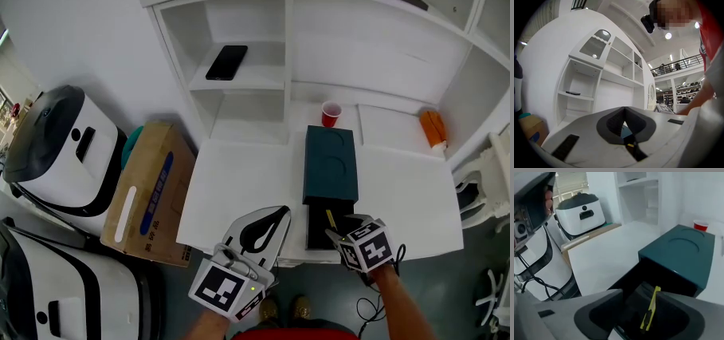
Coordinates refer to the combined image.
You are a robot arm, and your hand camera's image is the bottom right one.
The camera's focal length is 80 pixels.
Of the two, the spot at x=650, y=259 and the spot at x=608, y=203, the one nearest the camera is the spot at x=650, y=259.
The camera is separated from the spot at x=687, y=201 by 29.2 centimeters.
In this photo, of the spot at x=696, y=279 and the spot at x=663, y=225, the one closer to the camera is the spot at x=696, y=279.
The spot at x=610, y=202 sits 95.3 centimeters from the camera.
